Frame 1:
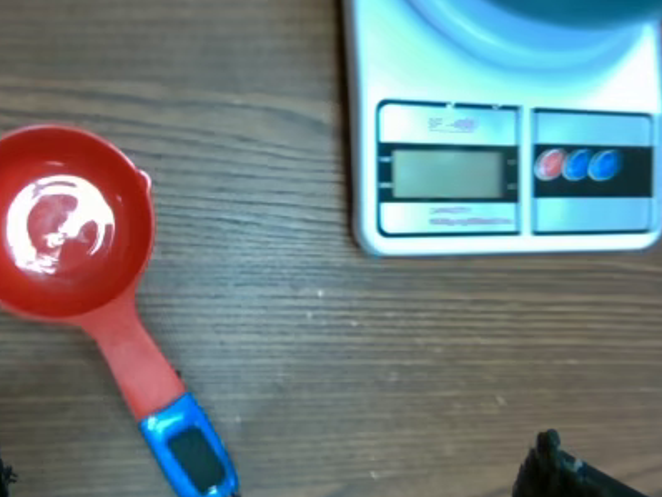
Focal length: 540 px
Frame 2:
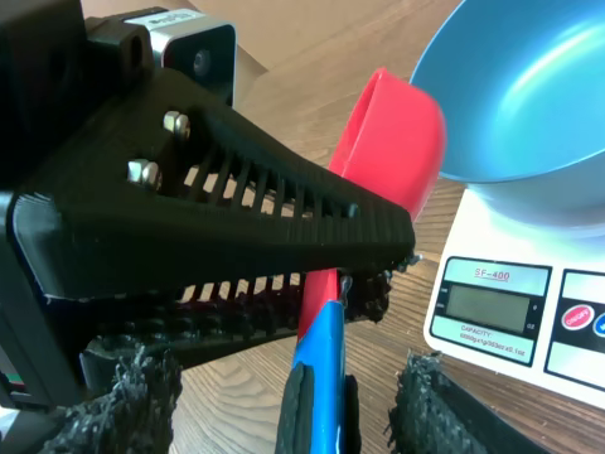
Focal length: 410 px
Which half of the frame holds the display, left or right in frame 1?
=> right
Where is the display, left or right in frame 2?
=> right
